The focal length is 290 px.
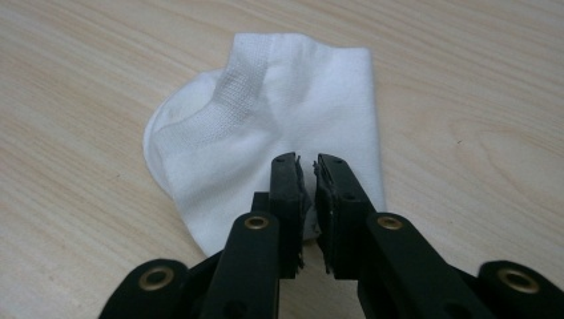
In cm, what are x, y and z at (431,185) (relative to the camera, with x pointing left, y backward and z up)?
(-6.2, -12.0, -1.1)

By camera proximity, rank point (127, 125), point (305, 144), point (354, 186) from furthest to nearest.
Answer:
point (127, 125) > point (305, 144) > point (354, 186)

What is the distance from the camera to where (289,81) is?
4.10 inches

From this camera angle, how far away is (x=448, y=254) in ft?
0.358

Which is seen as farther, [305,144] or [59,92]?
[59,92]

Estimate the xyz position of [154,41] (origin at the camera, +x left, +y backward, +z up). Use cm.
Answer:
(6.5, -14.7, 6.0)

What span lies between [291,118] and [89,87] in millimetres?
101

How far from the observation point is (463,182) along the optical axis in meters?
0.121

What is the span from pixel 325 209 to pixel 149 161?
0.079 metres

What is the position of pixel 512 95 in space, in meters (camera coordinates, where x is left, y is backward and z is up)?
(-0.113, -0.140, 0.031)

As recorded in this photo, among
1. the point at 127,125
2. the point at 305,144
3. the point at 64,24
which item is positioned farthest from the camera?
the point at 64,24

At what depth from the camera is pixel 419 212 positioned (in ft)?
0.378

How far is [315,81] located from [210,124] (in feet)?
0.138

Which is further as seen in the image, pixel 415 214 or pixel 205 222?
pixel 415 214

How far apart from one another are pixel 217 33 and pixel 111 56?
5.4 cm

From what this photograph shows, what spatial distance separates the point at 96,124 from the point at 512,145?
18.6cm

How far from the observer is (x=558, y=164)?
0.126m

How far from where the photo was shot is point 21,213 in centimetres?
11.0

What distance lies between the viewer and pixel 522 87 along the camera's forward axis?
0.466 ft

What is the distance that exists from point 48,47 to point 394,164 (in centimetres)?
17.6

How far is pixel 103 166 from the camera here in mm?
119

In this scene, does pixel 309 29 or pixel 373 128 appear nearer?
pixel 373 128

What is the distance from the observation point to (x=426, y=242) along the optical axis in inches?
2.42
